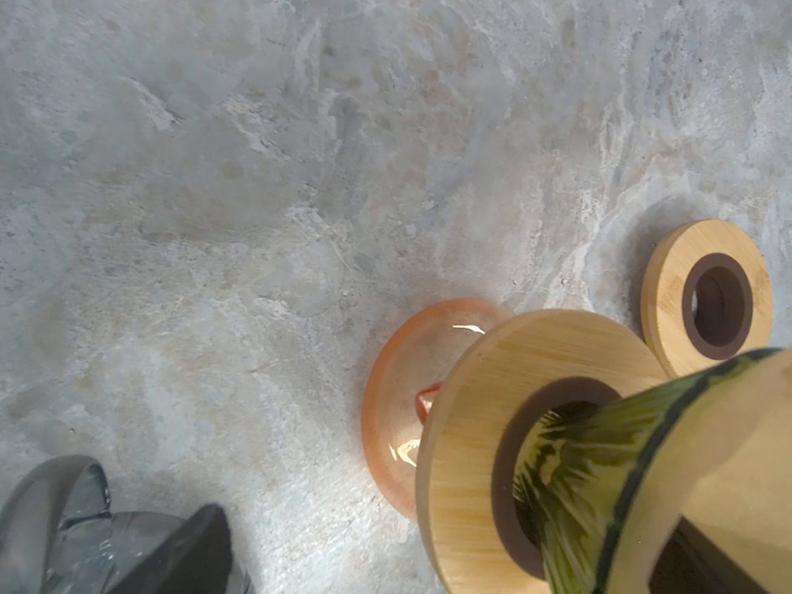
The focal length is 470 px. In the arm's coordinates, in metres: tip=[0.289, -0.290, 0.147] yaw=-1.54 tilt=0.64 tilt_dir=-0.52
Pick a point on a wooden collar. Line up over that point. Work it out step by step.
Wooden collar: pixel (472, 412)
Spot straight below the gripper: (332, 396)
Gap right in the image ≈ 0.026 m
Gap up in the image ≈ 0.011 m, ignoring height (the point only appears below the landing spot because of the viewpoint)
Image right, in the arm's axes = (cos(yaw), sin(yaw)) = (cos(-1.54), sin(-1.54)) = (0.031, -1.000)
Image up, in the arm's axes = (-sin(yaw), cos(yaw)) = (1.000, 0.031)
Move = gap right * image right + gap up * image up = 0.026 * (0.031, -1.000) + 0.011 * (1.000, 0.031) = (0.012, -0.026) m
New position = tip + move = (0.289, -0.290) + (0.012, -0.026) = (0.301, -0.316) m
Length of the move = sqrt(0.012^2 + (-0.026)^2) = 0.029 m
Lined up before the move (within 0.02 m)? 0.029 >= 0.02, so no
